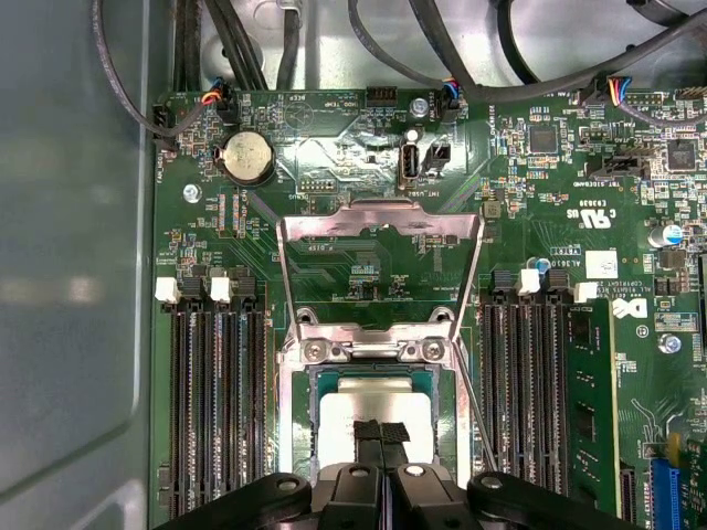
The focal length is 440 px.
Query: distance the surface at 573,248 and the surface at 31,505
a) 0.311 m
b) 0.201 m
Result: b)
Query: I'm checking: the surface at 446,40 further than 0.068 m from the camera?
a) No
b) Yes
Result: b)
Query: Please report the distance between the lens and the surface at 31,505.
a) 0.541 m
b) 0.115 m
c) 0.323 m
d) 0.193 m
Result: b)
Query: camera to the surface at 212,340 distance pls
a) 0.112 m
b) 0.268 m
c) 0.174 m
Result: c)
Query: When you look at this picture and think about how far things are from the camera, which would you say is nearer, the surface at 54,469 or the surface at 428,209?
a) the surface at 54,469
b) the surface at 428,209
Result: a)
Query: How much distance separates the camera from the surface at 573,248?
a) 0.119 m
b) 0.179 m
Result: b)
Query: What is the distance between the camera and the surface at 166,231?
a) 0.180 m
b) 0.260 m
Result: a)
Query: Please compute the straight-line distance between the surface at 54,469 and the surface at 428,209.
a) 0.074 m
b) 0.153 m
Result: b)
